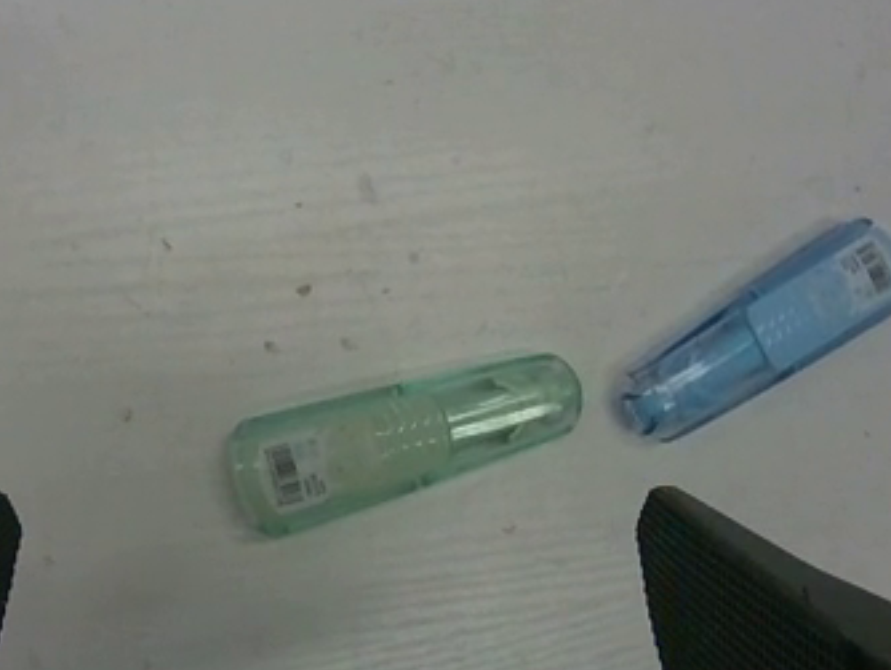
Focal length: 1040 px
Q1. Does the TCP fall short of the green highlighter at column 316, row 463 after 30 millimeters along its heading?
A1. yes

